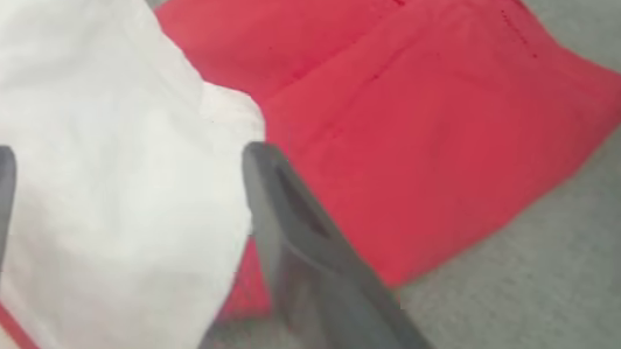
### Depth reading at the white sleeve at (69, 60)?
The depth is 13.4 cm.

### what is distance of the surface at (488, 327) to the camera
21.9 cm, roughly.

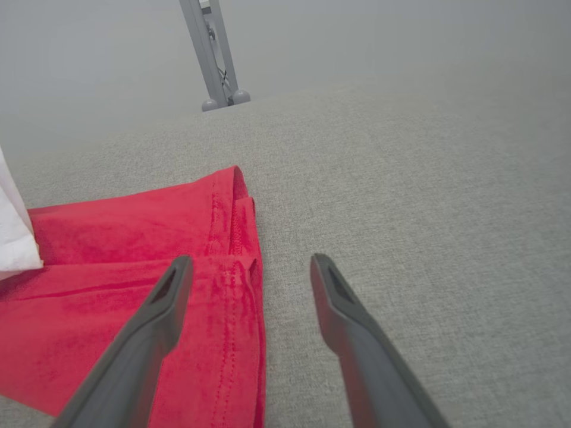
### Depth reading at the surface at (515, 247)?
The depth is 17.1 cm.

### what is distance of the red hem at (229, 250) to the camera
16.5 cm, roughly.

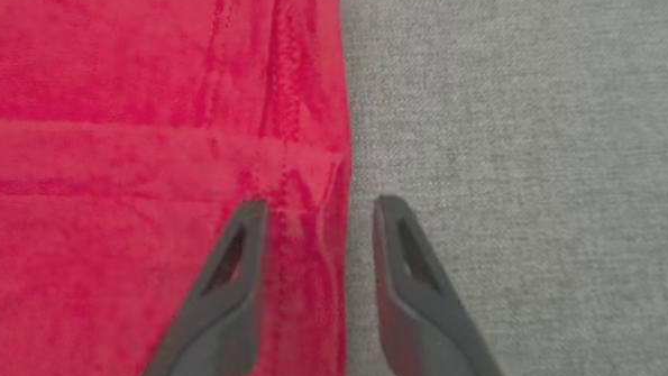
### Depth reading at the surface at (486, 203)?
The depth is 11.9 cm.

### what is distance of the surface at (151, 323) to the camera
10.4 cm, roughly.

